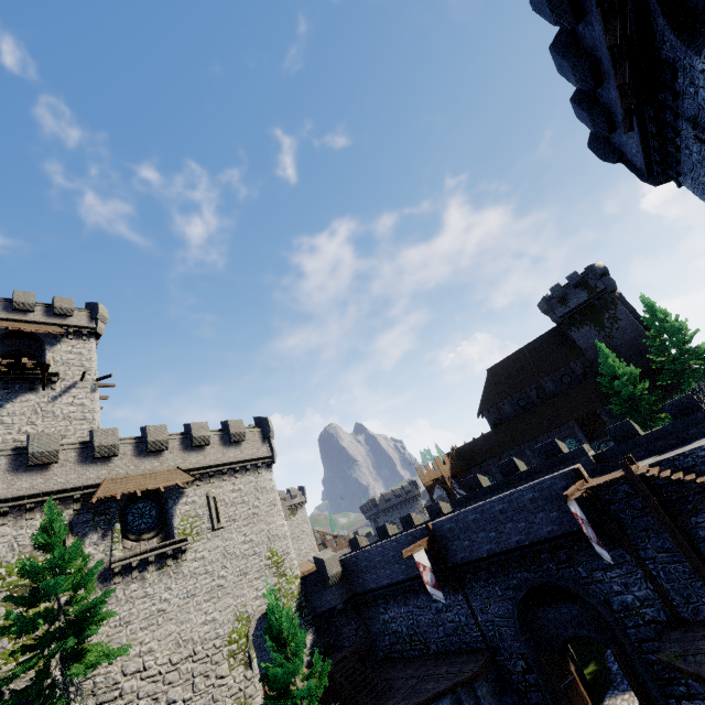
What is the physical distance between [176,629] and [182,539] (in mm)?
4616

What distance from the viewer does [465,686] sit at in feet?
59.4

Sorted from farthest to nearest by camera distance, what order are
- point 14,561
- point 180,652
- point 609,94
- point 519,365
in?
1. point 519,365
2. point 180,652
3. point 14,561
4. point 609,94

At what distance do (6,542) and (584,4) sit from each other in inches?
1242

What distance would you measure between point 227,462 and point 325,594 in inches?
478

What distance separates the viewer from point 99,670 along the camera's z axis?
17.3 metres

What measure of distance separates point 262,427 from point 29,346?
66.5ft

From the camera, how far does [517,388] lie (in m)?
46.6

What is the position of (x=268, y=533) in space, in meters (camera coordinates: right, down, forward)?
(-6.36, 13.68, 26.61)

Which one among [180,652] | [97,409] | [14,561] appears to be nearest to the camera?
[14,561]

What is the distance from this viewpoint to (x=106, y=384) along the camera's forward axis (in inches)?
1233

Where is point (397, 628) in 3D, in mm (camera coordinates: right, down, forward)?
(3121, 19301, 24656)

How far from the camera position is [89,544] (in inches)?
779

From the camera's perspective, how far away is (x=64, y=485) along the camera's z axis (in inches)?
797

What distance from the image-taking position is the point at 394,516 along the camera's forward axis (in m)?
73.7

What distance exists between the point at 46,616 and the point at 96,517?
6.45m

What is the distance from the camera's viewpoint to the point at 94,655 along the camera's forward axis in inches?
574

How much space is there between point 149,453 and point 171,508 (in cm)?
399

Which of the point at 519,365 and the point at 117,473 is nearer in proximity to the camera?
the point at 117,473

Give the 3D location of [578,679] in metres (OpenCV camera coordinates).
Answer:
(12.98, 18.73, 20.22)

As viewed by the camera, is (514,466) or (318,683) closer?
(318,683)

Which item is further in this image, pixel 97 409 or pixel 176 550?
pixel 97 409

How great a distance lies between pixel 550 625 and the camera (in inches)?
757
